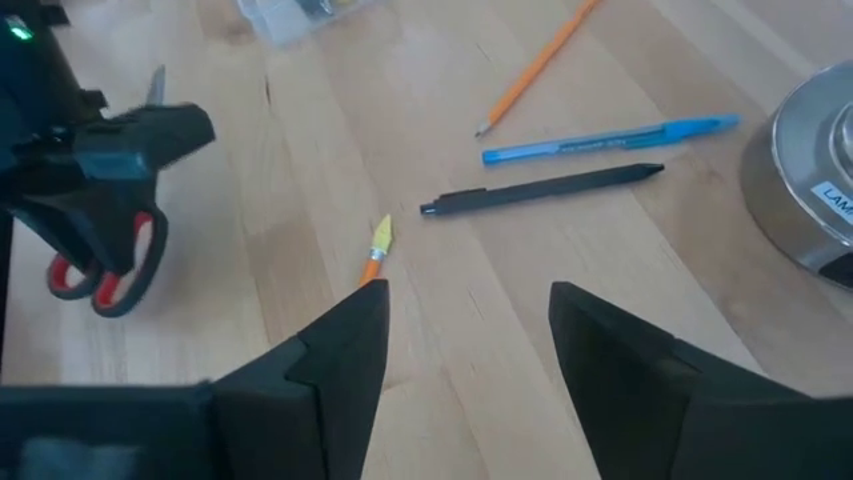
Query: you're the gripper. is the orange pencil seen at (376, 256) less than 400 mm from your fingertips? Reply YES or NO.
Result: YES.
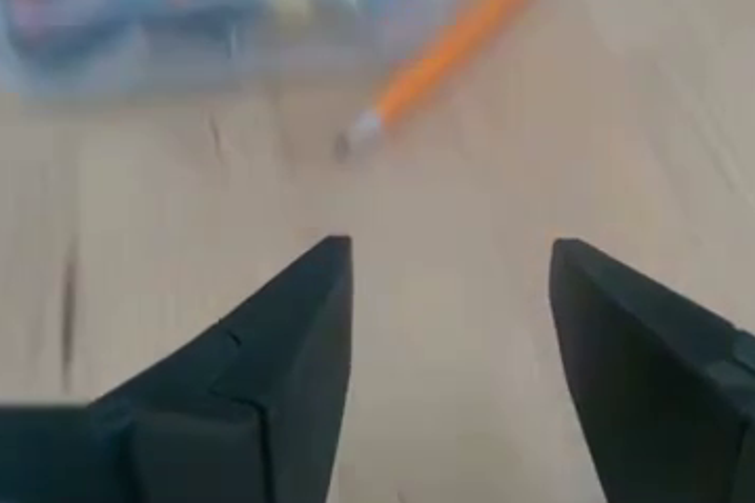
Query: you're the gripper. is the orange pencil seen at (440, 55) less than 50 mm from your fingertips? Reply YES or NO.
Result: NO.
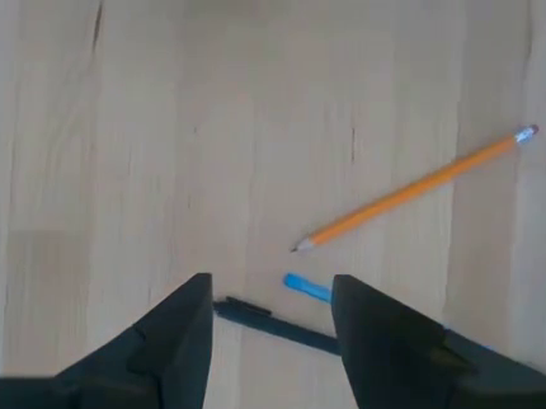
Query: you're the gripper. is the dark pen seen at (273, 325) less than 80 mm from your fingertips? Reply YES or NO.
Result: NO.
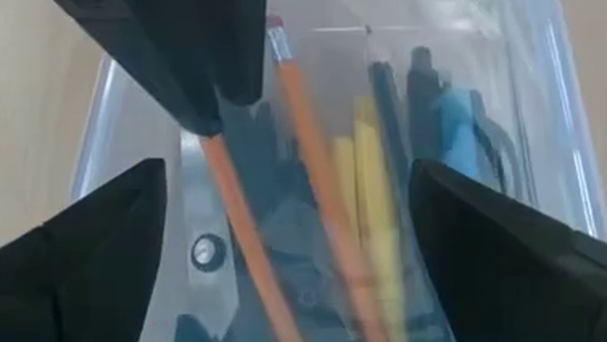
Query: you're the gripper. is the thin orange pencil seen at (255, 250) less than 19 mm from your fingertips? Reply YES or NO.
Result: NO.
